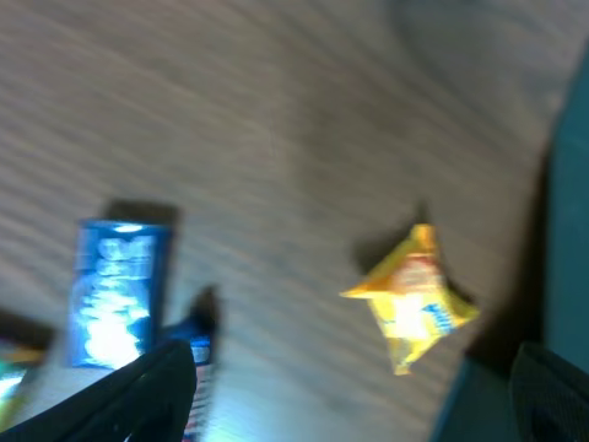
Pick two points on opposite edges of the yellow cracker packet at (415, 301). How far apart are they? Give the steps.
Real size ≈ 5.5 cm
Edge pixels: (381, 261), (444, 335)
Size in the image = √((444 - 381)² + (335 - 261)²) = 97 px
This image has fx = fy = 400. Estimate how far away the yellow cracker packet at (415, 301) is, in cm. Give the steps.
Distance = focal length · real size / size in the image = 400 · 5.5 / 97 = 22.7 cm
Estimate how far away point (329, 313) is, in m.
0.247
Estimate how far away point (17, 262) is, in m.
0.214
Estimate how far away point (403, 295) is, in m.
0.219
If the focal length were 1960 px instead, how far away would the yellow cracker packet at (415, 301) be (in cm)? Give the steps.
Distance = focal length · real size / size in the image = 1960 · 5.5 / 97 = 111.1 cm
